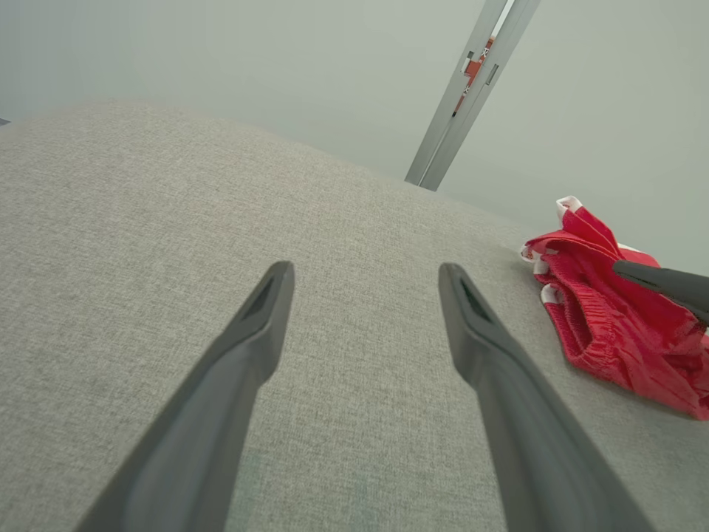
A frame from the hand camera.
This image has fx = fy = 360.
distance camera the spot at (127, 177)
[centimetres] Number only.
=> 26.5
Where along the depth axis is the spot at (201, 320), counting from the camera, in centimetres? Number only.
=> 19.5
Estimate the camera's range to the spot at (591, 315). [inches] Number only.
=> 9.8
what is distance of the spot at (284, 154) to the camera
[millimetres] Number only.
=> 378
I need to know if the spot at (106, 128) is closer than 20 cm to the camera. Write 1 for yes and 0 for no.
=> 0
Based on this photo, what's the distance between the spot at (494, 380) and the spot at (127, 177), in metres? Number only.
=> 0.290
